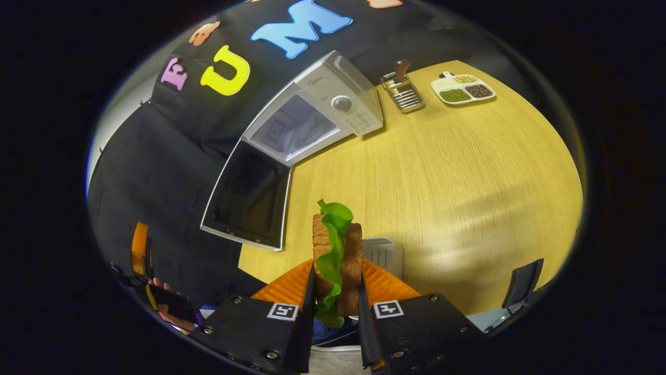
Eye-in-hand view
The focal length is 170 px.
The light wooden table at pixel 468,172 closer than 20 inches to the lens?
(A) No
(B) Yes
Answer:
(B) Yes
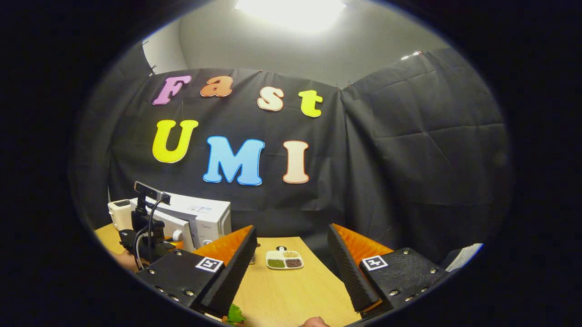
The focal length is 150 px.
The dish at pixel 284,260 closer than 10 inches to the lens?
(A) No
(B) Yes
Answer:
(A) No
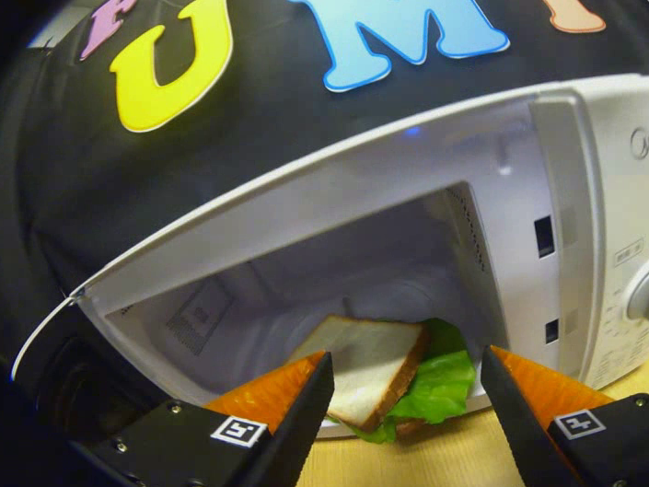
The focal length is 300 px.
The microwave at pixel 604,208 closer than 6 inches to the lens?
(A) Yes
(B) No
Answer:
(A) Yes
